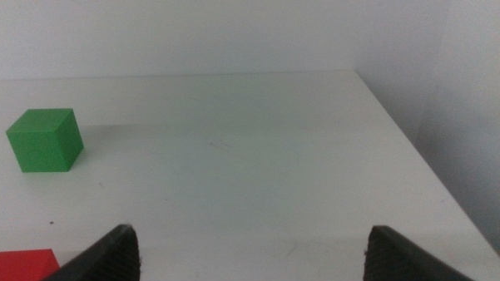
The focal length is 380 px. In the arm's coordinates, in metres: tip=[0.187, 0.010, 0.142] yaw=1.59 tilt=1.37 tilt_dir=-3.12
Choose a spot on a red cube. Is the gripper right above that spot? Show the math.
Red cube: at (5, 271)
Going straight down, the gripper lands: below the picture
Error right in the picture ≈ -0.151 m
Error up in the picture ≈ 0.075 m
Picture right, in the arm's axes = (cos(yaw), sin(yaw)) = (cos(1.59), sin(1.59)) = (-0.019, 1.000)
Picture up, in the arm's axes = (-sin(yaw), cos(yaw)) = (-1.000, -0.019)
Move = error right × picture right + error up × picture up = -0.151 × (-0.019, 1.000) + 0.075 × (-1.000, -0.019) = (-0.072, -0.152) m
Target = tip + move = (0.187, 0.010) + (-0.072, -0.152) = (0.115, -0.142) m
Length of the move = √((-0.072)² + (-0.152)²) = 0.168 m
Lined up (within 0.02 m)? 0.168 ≥ 0.02, so no
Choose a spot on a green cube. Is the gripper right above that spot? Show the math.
Green cube: at (44, 134)
Going straight down, the gripper lands: below the picture
Error right in the picture ≈ -0.201 m
Error up in the picture ≈ 0.250 m
Picture right, in the arm's axes = (cos(yaw), sin(yaw)) = (cos(1.59), sin(1.59)) = (-0.019, 1.000)
Picture up, in the arm's axes = (-sin(yaw), cos(yaw)) = (-1.000, -0.019)
Move = error right × picture right + error up × picture up = -0.201 × (-0.019, 1.000) + 0.250 × (-1.000, -0.019) = (-0.246, -0.206) m
Target = tip + move = (0.187, 0.010) + (-0.246, -0.206) = (-0.059, -0.196) m
Length of the move = √((-0.246)² + (-0.206)²) = 0.321 m
Lined up (within 0.02 m)? 0.321 ≥ 0.02, so no
